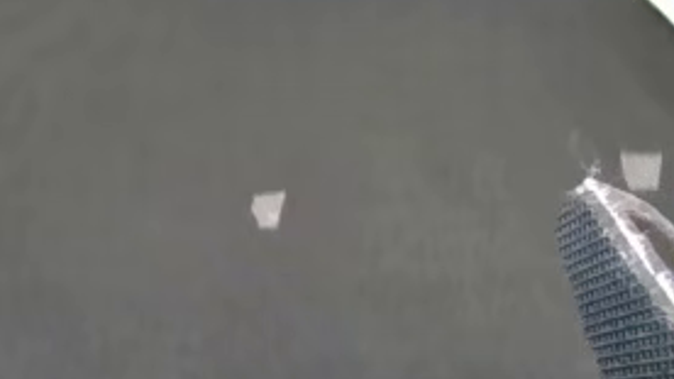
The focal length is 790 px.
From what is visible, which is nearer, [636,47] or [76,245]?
[76,245]

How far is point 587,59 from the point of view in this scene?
636 mm

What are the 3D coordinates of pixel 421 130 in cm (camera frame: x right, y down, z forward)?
(5.4, -3.8, 56.7)

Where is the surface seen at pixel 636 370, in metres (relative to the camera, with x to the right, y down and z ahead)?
(0.038, 0.024, 0.109)

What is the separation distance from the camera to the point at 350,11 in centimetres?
69.4

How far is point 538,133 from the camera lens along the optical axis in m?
0.568

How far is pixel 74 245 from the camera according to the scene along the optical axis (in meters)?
0.466

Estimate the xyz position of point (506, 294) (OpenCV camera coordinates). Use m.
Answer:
(0.090, 0.059, 0.452)

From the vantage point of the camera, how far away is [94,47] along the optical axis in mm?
650

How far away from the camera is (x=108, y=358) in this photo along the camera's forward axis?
0.400 metres

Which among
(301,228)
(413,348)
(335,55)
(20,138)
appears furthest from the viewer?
(335,55)

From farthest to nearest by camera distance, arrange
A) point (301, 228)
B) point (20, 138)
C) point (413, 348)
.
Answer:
point (20, 138) > point (301, 228) > point (413, 348)

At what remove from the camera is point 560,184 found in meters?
0.527

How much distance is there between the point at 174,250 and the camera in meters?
0.468

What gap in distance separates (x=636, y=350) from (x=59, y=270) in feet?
1.305

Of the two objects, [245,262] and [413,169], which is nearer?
[245,262]

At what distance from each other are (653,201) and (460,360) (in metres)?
0.179

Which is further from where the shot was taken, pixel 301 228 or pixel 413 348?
pixel 301 228

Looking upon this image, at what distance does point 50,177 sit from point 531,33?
385 mm

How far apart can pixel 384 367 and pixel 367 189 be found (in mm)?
143

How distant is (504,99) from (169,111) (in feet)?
0.782

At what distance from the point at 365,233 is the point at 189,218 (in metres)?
0.109

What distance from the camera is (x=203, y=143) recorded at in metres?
0.553
